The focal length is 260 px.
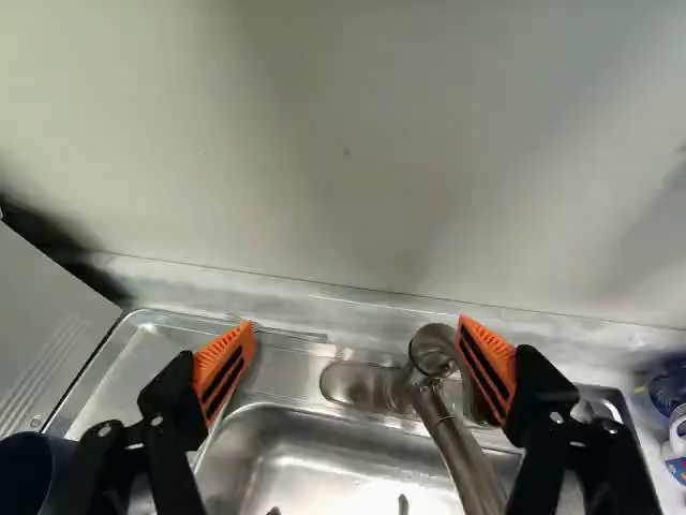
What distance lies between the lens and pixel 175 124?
220 millimetres

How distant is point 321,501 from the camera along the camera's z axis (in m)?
0.46

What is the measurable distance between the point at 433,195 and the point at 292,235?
0.17 metres

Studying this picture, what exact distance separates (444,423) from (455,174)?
20.9 cm

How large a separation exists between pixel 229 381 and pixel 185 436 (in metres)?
0.04

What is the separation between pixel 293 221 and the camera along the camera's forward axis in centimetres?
28.8

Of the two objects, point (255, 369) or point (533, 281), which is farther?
point (255, 369)

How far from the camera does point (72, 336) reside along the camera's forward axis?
1.162 feet

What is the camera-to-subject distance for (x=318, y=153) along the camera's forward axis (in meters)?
0.22

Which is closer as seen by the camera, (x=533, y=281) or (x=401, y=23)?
(x=401, y=23)

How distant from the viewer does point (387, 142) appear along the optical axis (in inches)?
7.92

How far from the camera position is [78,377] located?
1.215 ft

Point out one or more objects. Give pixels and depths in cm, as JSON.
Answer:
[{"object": "tap", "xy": [462, 456], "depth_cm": 18.3}]

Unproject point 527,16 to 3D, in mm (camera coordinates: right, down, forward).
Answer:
(96, -136, 133)

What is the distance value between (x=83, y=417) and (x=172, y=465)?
45.6cm

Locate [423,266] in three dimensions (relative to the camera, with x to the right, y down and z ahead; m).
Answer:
(0.088, -0.001, 0.313)

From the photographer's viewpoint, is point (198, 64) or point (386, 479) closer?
point (198, 64)

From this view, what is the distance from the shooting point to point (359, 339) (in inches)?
16.69
